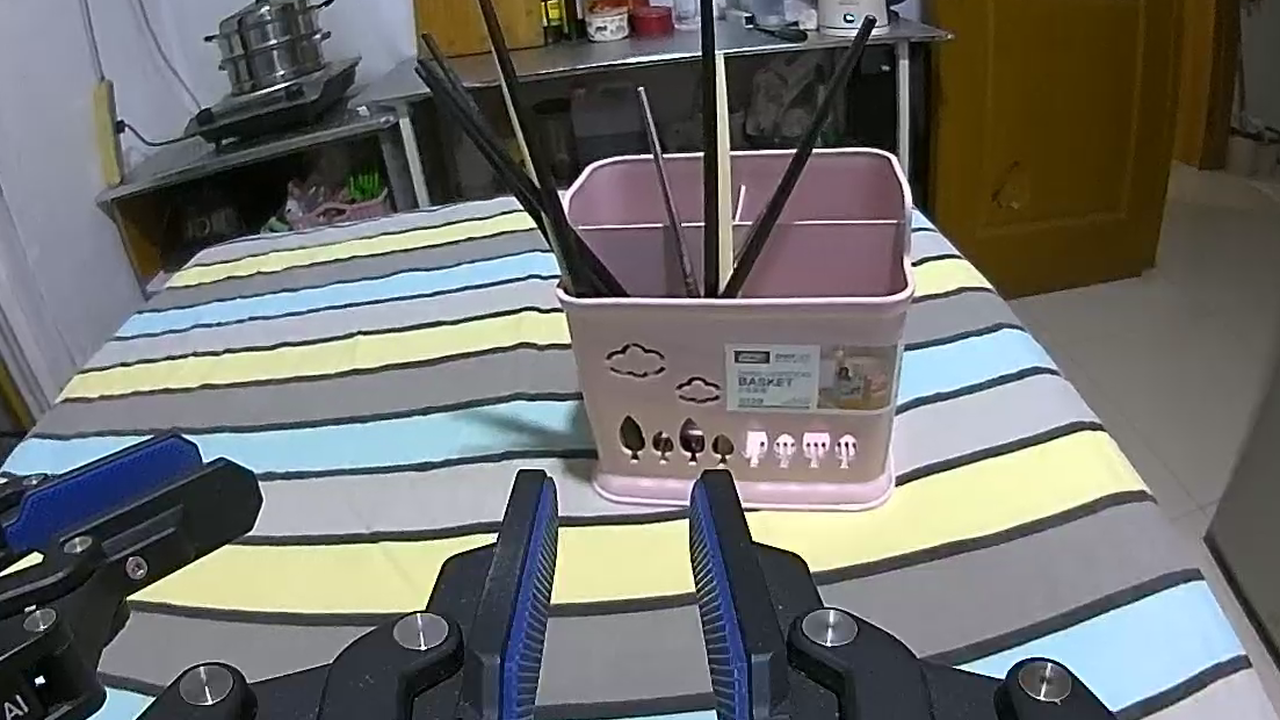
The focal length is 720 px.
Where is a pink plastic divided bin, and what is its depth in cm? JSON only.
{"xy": [773, 386], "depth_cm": 29.0}
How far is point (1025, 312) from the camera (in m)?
1.641
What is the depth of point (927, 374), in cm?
38.2
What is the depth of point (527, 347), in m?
0.467
